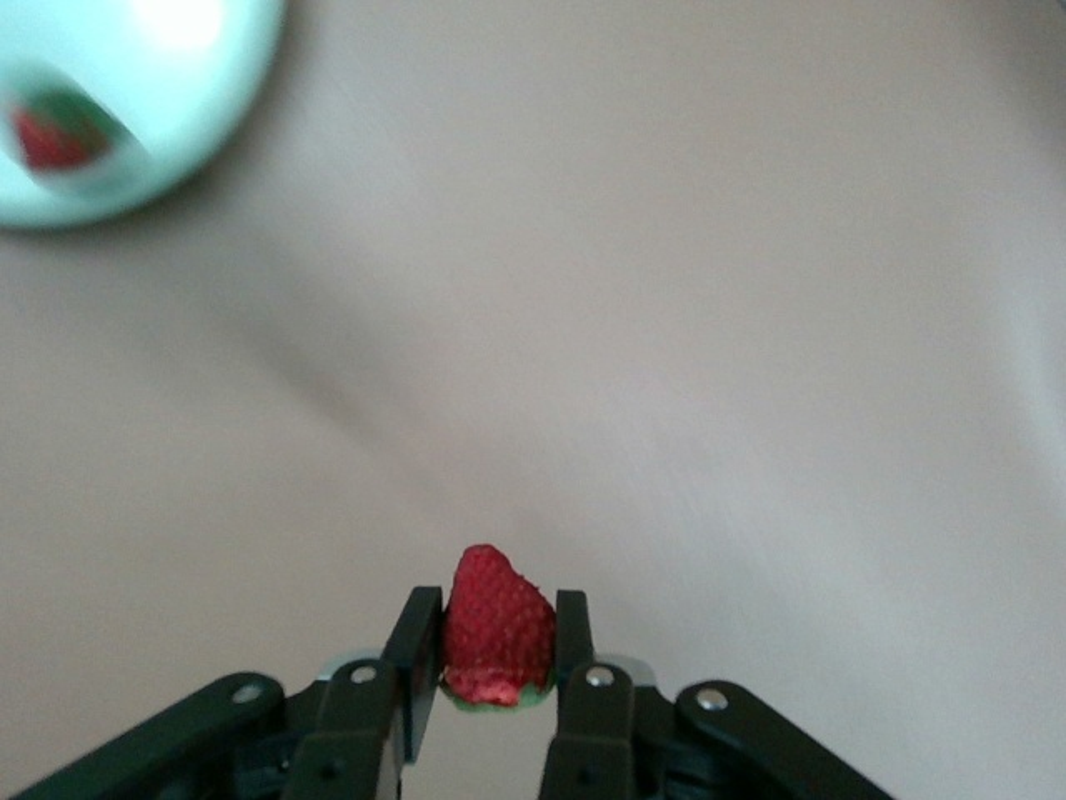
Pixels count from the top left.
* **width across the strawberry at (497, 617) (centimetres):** 2.5
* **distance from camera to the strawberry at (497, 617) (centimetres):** 14.5
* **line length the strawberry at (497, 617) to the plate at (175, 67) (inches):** 9.2
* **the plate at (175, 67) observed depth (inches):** 9.4
